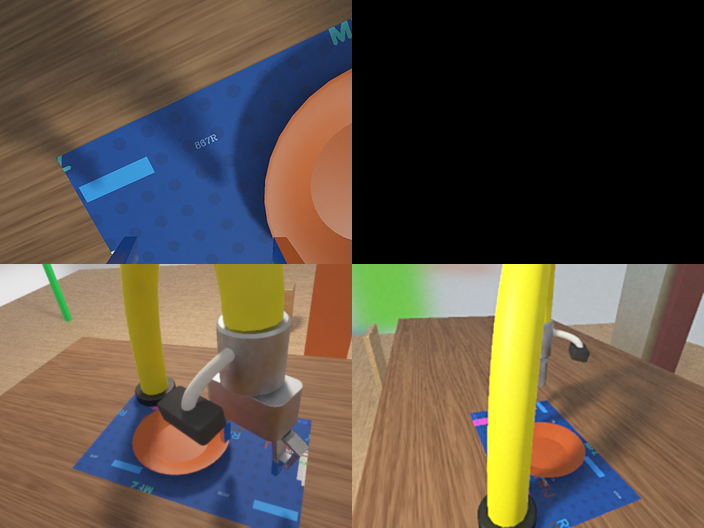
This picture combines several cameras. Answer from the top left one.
distance camera the spot at <90, 160>
(in millimetres) Leave out the unit.
183
Need depth of the spot at <320, 41> from the camera. (in millimetres) Leave out the unit.
153
How far apart are the spot at <13, 173> and the spot at <216, 94> in real space, point to point? (in millimetres) Leave out the unit.
159
